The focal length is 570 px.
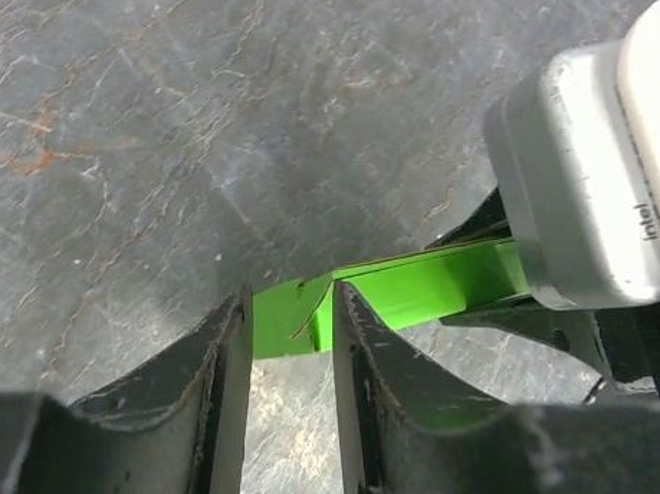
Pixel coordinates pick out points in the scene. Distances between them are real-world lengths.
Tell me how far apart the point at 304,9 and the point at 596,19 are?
0.832ft

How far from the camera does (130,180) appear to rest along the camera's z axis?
0.807 feet

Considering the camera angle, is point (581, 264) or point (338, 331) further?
point (338, 331)

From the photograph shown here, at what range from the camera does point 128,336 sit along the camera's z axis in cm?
24.0

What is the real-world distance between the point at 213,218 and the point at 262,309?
62 mm

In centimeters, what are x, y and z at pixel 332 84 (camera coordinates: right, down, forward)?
(0.1, -8.9, 30.4)

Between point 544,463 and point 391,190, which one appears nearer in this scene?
point 544,463

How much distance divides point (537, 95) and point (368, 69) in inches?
9.47

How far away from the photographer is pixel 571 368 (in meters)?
0.377

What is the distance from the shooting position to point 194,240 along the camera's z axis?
0.259 metres

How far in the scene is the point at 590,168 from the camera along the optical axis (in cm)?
8.6

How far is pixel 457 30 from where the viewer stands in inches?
13.98

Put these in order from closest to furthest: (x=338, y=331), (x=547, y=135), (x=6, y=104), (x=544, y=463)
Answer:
1. (x=544, y=463)
2. (x=547, y=135)
3. (x=338, y=331)
4. (x=6, y=104)

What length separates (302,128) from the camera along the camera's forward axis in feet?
0.959

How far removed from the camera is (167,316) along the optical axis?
0.249m

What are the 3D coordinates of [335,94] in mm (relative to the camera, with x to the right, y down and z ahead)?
(3, -83, 305)

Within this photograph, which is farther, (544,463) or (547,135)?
(547,135)

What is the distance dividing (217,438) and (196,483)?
1.5 cm

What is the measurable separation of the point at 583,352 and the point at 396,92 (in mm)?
201

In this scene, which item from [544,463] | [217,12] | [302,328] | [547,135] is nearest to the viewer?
[544,463]

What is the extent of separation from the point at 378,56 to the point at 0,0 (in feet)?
0.632

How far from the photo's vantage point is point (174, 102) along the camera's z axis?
0.259 metres

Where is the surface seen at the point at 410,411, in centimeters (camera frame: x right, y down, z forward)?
(1.0, 2.1, 7.2)
